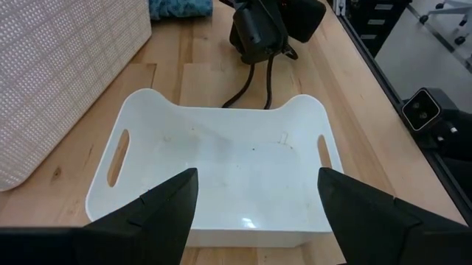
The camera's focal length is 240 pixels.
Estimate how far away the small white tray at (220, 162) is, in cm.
25.9
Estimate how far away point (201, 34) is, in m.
0.451
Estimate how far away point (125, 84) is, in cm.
35.9
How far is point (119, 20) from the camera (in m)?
0.332
